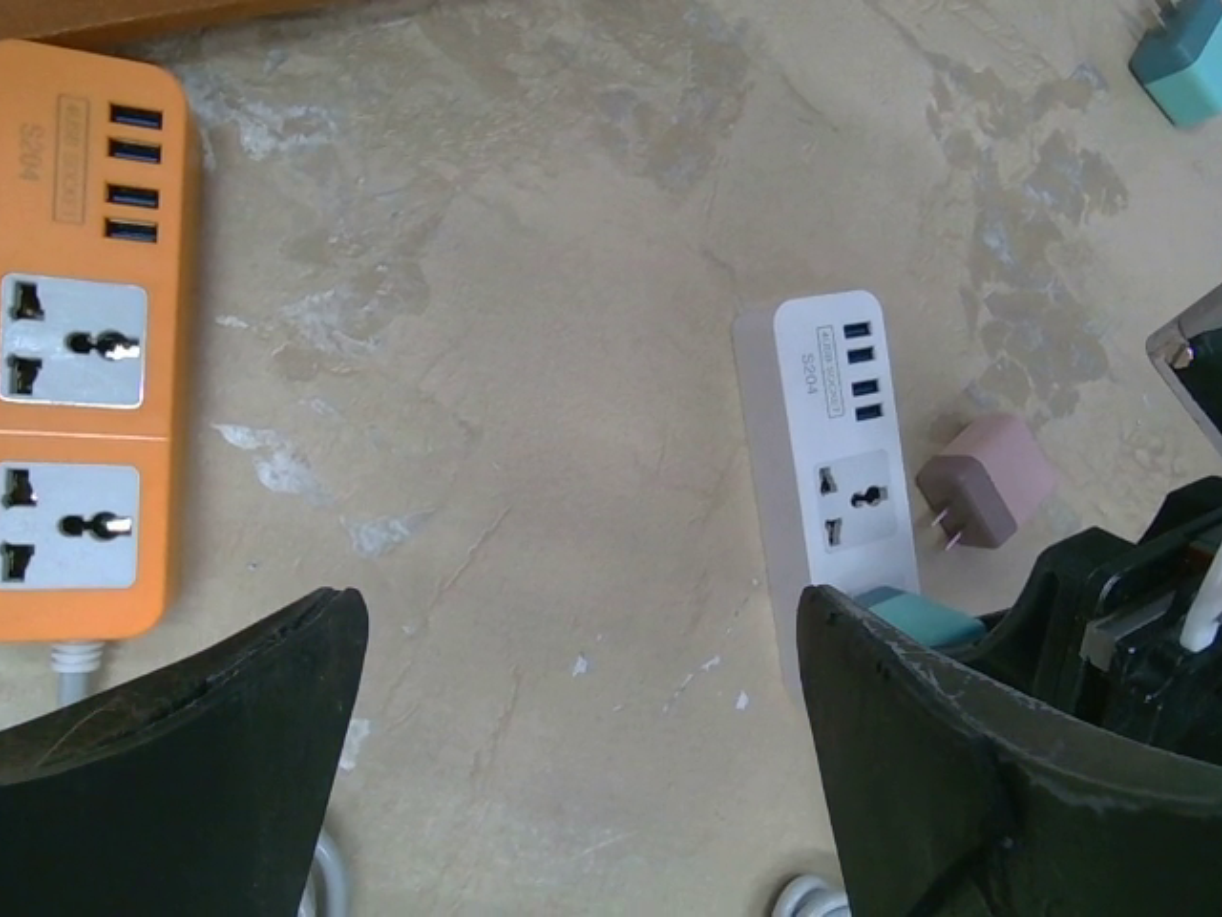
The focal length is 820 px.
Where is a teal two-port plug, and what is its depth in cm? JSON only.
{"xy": [1196, 56], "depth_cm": 37.8}
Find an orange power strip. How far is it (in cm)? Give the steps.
Position in the image: (83, 125)
Opposite edges: (64, 638), (89, 54)
Span in pixels = √((89 − 64)² + (638 − 54)²) = 585 px
Physical span ≈ 15.6 cm
Depth = focal length × physical span / span in pixels = 820 × 15.6 / 585 = 21.9 cm
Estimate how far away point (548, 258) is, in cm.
29.5
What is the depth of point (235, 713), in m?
0.098
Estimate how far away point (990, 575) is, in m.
0.373
